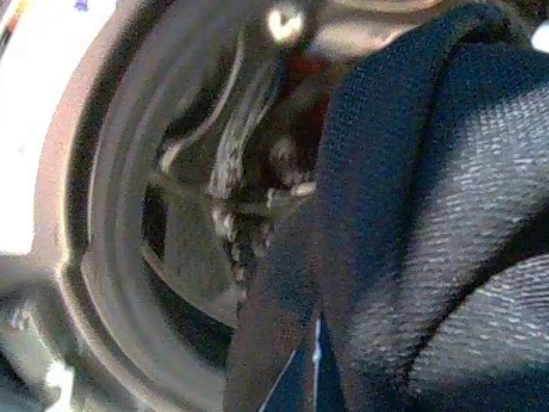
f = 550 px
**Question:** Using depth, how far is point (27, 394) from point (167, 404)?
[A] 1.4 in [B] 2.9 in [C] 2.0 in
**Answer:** [B]

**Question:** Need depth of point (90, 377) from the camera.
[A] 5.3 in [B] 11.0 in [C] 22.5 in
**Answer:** [B]

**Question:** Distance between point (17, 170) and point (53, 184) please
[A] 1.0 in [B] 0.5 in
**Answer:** [B]

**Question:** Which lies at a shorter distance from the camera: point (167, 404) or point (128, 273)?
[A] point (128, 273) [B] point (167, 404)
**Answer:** [A]

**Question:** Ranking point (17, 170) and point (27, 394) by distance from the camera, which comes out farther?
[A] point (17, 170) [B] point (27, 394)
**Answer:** [B]

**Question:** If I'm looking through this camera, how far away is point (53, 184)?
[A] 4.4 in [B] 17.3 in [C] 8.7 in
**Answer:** [C]

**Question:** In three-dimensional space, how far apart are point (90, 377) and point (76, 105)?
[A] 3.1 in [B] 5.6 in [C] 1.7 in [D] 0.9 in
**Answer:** [B]

